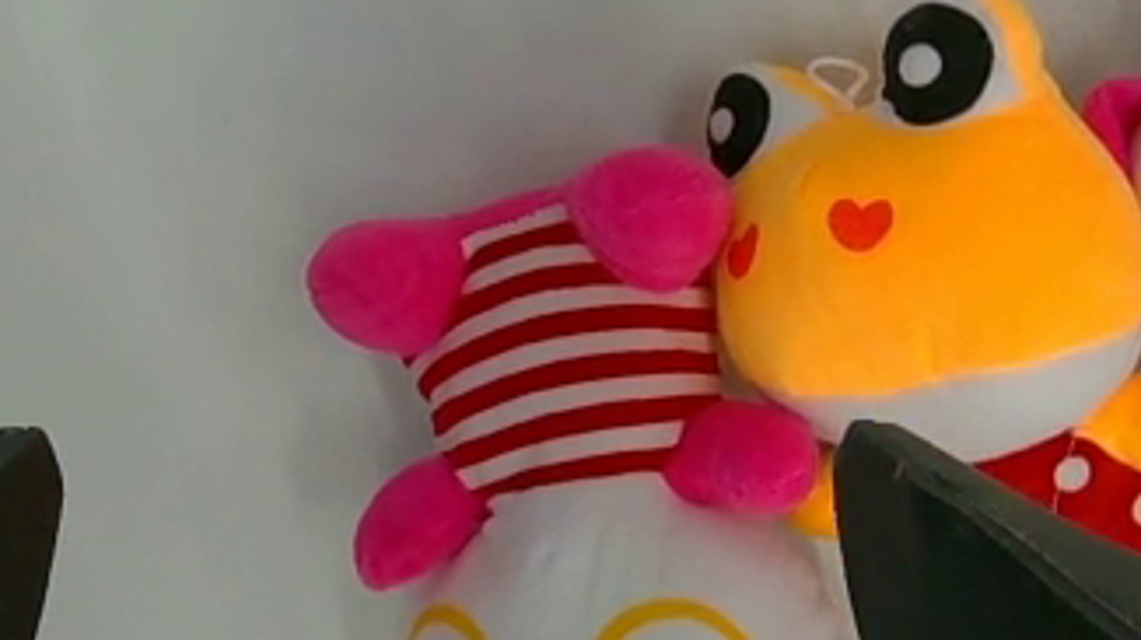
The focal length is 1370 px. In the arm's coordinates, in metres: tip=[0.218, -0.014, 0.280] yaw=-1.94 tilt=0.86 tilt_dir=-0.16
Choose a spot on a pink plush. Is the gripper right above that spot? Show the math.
Pink plush: at (547, 316)
Where the gripper would land: (646, 333)
Gap right in the picture ≈ -0.024 m
Gap up in the picture ≈ 0.005 m
Picture right, in the arm's axes = (cos(yaw), sin(yaw)) = (cos(-1.94), sin(-1.94)) = (-0.361, -0.933)
Picture up, in the arm's axes = (-sin(yaw), cos(yaw)) = (0.933, -0.361)
Move = gap right · picture right + gap up · picture up = -0.024 · (-0.361, -0.933) + 0.005 · (0.933, -0.361) = (0.013, 0.021) m
Target = tip + move = (0.218, -0.014) + (0.013, 0.021) = (0.231, 0.007) m
Distance to move = √(0.013² + 0.021²) = 0.025 m
Lined up (within 0.02 m)? 0.025 ≥ 0.02, so no
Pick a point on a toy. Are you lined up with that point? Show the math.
Toy: at (939, 274)
Where the gripper would land: (646, 333)
Gap right in the picture ≈ 0.069 m
Gap up in the picture ≈ 0.016 m
Picture right, in the arm's axes = (cos(yaw), sin(yaw)) = (cos(-1.94), sin(-1.94)) = (-0.361, -0.933)
Picture up, in the arm's axes = (-sin(yaw), cos(yaw)) = (0.933, -0.361)
Move = gap right · picture right + gap up · picture up = 0.069 · (-0.361, -0.933) + 0.016 · (0.933, -0.361) = (-0.010, -0.070) m
Target = tip + move = (0.218, -0.014) + (-0.010, -0.070) = (0.208, -0.084) m
Distance to move = √((-0.010)² + (-0.070)²) = 0.071 m
Lined up (within 0.02 m)? 0.071 ≥ 0.02, so no
